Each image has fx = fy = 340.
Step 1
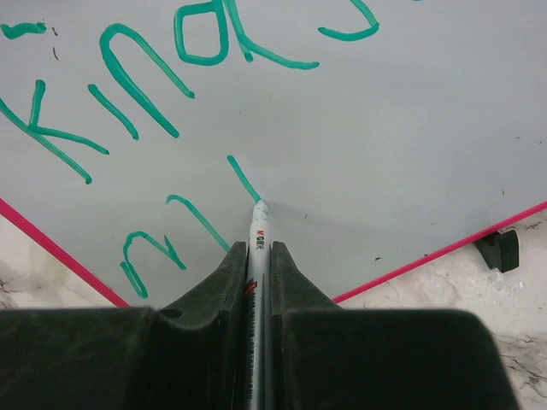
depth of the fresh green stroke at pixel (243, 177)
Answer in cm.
About 17.1 centimeters.
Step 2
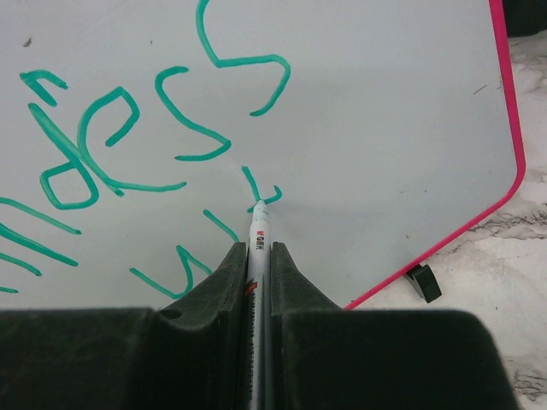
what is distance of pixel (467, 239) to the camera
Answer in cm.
Roughly 26.6 centimeters.
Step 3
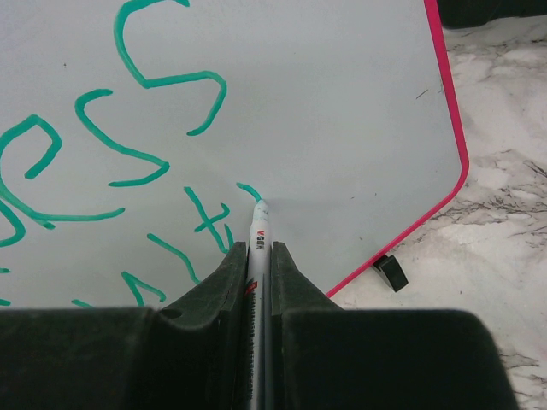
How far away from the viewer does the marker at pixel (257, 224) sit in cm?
It's roughly 15.6 centimeters from the lens.
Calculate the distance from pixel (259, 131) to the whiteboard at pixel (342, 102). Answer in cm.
My estimate is 4.6 centimeters.
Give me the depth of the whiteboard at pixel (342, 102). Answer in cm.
Its depth is about 16.9 centimeters.
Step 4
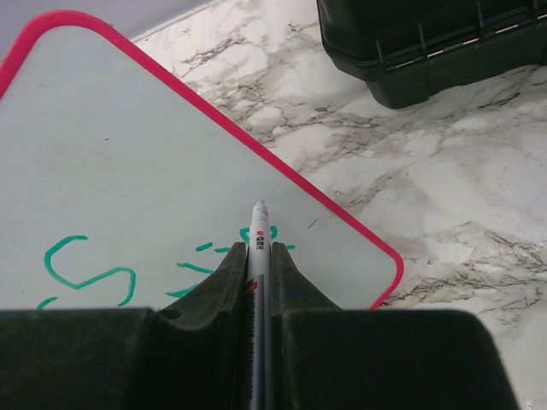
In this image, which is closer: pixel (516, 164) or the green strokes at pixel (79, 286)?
Going with the green strokes at pixel (79, 286).
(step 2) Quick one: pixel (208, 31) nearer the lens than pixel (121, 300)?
yep
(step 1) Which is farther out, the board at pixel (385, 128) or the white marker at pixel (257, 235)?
The farther one is the board.
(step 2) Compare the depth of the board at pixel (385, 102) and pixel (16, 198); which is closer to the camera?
Pixel (16, 198) is closest.
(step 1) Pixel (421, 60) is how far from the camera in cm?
I'd estimate 15.3 centimeters.
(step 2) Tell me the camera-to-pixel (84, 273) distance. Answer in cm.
That's 17.0 centimeters.
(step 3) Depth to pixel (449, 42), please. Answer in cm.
Maybe 29.7 centimeters.
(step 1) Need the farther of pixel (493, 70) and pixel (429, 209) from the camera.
Pixel (429, 209) lies farther out.
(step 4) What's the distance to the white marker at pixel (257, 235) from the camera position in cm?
The depth is 14.6 centimeters.
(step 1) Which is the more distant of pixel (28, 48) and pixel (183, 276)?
Pixel (183, 276), it's more distant.
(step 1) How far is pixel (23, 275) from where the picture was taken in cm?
33.1 centimeters or so.
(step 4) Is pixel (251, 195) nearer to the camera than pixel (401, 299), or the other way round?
That's pixel (251, 195).
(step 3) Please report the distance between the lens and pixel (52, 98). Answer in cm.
It's 11.9 centimeters away.
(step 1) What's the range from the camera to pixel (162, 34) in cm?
The depth is 12.8 centimeters.
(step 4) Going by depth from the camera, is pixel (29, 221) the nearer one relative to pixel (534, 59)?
yep
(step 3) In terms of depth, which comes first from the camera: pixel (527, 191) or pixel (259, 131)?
Pixel (259, 131) is nearer.
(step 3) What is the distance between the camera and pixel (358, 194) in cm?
Estimated at 21.0 centimeters.
